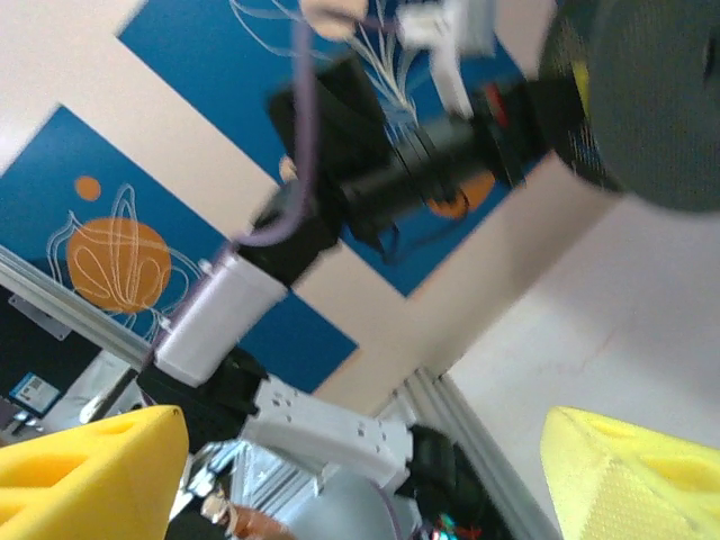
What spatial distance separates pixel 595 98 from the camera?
0.853 ft

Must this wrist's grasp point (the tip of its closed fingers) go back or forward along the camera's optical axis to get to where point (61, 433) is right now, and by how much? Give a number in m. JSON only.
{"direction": "back", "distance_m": 0.017}

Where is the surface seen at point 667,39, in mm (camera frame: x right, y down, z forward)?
(173, -129, 245)

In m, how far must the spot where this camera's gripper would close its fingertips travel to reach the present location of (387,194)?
0.238

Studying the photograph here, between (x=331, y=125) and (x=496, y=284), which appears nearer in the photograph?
(x=331, y=125)

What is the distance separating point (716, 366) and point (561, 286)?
0.269 meters

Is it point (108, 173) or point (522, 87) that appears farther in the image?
point (108, 173)

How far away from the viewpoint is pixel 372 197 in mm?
314

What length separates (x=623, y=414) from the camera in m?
0.524

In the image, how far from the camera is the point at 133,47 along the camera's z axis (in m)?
0.621

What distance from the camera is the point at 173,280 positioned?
2.409ft

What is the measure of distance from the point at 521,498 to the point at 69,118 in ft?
2.643

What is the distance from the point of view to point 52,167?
64.9 cm

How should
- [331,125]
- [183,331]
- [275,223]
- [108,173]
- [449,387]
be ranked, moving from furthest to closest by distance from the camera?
[449,387] > [108,173] > [183,331] > [275,223] > [331,125]

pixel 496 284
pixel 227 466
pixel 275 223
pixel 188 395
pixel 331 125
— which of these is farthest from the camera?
pixel 227 466

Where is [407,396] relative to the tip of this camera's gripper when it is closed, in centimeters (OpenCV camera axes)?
(9.4, 20.7, 74.6)

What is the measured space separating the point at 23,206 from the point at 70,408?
397mm

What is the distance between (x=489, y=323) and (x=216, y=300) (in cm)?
62.8

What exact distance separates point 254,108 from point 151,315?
38.4 cm

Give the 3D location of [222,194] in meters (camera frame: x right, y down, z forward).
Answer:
(-0.217, -0.121, 0.706)

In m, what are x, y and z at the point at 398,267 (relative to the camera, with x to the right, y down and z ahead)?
(0.074, -0.005, 0.799)

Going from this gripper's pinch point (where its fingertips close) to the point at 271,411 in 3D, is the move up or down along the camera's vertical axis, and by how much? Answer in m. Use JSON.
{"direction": "down", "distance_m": 0.119}

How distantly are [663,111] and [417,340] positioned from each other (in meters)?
0.640

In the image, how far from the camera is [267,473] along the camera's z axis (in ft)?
3.373

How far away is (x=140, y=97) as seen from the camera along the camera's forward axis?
0.642 metres

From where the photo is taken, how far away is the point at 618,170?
277 millimetres

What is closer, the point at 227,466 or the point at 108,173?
the point at 108,173
